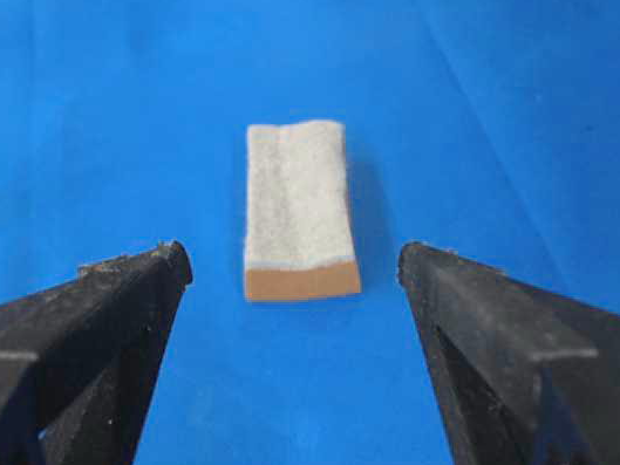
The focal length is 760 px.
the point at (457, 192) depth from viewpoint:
44.2 centimetres.
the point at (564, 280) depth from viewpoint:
39.6 centimetres.
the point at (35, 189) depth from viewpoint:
46.1 centimetres.
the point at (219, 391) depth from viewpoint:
36.1 centimetres.
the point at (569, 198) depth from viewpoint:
43.5 centimetres.
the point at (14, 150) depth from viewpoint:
48.5 centimetres.
